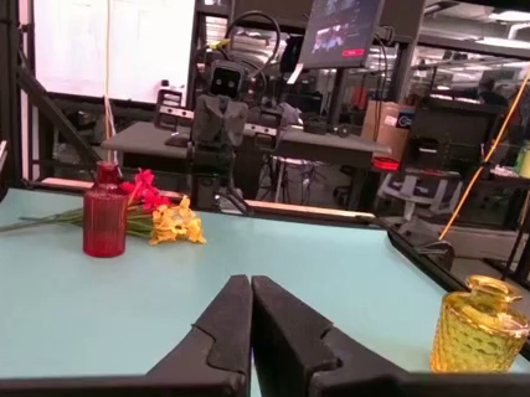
Prompt: If y grows downward from the top of the photo, does the yellow vase located at <482, 329> have a smaller y than the red vase located at <104, 197>?
Response: no

Prompt: If the red vase located at <104, 197> were slid sideways to the farther side edge of the photo, which edge would it reach, left or right?
Response: right

